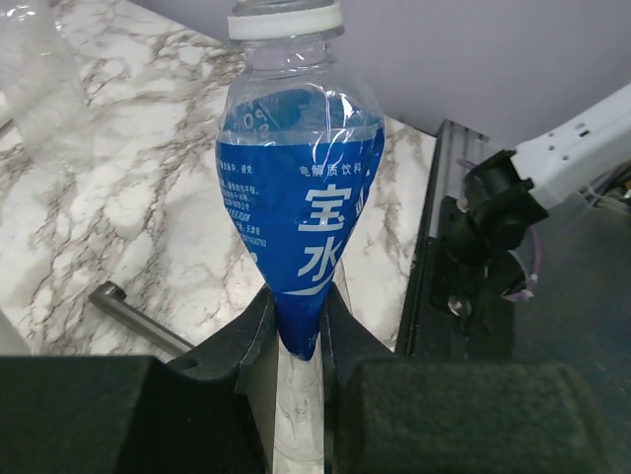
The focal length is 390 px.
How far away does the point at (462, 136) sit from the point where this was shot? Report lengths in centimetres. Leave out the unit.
70.8
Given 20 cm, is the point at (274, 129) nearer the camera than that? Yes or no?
yes
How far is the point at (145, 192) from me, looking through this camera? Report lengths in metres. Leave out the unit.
0.450
